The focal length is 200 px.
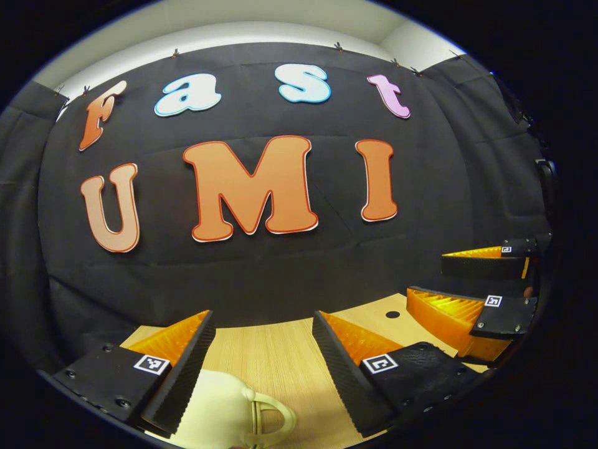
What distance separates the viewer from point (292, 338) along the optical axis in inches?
21.54

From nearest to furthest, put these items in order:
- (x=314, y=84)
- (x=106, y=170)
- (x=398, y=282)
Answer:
(x=106, y=170)
(x=314, y=84)
(x=398, y=282)

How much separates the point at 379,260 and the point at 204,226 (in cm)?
62.7

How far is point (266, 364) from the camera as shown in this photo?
1.354 feet

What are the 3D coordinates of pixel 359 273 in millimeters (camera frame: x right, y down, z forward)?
(230, 203, 702)

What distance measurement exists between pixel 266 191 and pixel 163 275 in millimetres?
451

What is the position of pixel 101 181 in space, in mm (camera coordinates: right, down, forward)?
(-627, -169, 393)

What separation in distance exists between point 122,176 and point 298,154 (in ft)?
1.820

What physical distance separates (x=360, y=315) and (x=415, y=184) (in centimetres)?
63.1

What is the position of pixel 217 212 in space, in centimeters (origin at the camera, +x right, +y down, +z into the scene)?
(-22.6, -4.0, 52.2)

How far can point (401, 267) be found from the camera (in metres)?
0.760

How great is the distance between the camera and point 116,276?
1.506ft

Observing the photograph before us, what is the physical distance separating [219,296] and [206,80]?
84.7cm

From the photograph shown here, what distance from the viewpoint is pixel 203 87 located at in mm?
457

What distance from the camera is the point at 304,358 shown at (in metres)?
0.452

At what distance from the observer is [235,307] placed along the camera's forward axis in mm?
596

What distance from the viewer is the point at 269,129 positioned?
0.535 m

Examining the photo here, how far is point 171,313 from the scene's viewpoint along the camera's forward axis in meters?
0.544

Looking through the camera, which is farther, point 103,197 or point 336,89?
point 336,89

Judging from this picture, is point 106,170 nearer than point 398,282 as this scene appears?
Yes

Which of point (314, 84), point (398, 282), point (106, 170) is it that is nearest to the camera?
point (106, 170)

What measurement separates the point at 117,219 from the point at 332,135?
2.500ft

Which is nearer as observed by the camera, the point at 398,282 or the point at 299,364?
the point at 299,364
